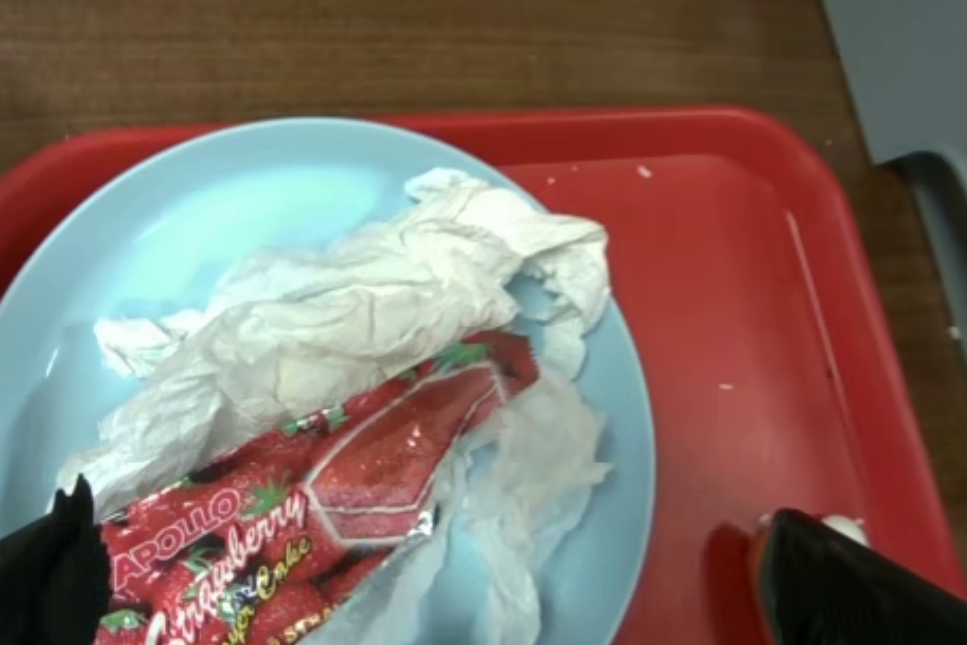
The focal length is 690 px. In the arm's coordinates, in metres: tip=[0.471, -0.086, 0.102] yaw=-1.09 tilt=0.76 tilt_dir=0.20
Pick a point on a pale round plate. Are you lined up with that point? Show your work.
Pale round plate: pixel (181, 238)
Going straight down, the gripper lands at: (343, 524)
Offset right in the image ≈ -0.048 m
Offset up in the image ≈ 0.077 m
Image right, in the arm's axes = (cos(yaw), sin(yaw)) = (cos(-1.09), sin(-1.09)) = (0.462, -0.887)
Image up, in the arm's axes = (-sin(yaw), cos(yaw)) = (0.887, 0.462)
Move = offset right · image right + offset up · image up = -0.048 · (0.462, -0.887) + 0.077 · (0.887, 0.462) = (0.046, 0.078) m
New position = tip + move = (0.471, -0.086) + (0.046, 0.078) = (0.517, -0.008) m
Length of the move = √(0.046² + 0.078²) = 0.091 m
Lined up (within 0.02 m)? 0.091 ≥ 0.02, so no
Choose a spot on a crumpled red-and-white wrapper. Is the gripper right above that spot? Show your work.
Crumpled red-and-white wrapper: pixel (329, 474)
Going straight down, the gripper lands at: (343, 524)
Offset right in the image ≈ -0.004 m
Offset up in the image ≈ 0.012 m
Image right, in the arm's axes = (cos(yaw), sin(yaw)) = (cos(-1.09), sin(-1.09)) = (0.462, -0.887)
Image up, in the arm's axes = (-sin(yaw), cos(yaw)) = (0.887, 0.462)
Move = offset right · image right + offset up · image up = -0.004 · (0.462, -0.887) + 0.012 · (0.887, 0.462) = (0.009, 0.009) m
New position = tip + move = (0.471, -0.086) + (0.009, 0.009) = (0.480, -0.077) m
Length of the move = √(0.009² + 0.009²) = 0.013 m
Lined up (within 0.02 m)? 0.013 < 0.02, so yes
